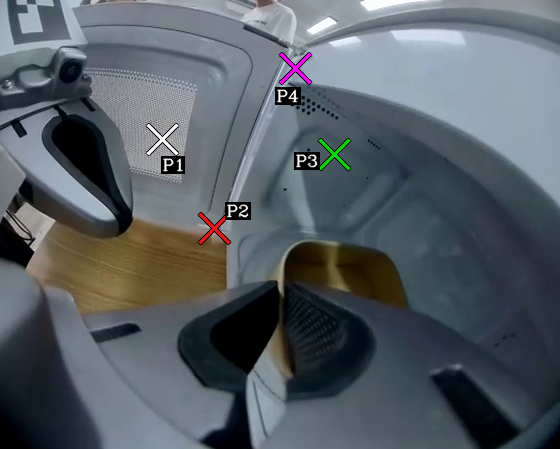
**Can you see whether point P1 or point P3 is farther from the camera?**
point P3

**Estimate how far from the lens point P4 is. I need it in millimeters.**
90

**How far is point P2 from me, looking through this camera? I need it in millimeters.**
226

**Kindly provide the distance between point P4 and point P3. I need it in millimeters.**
103

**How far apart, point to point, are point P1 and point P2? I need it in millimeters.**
140

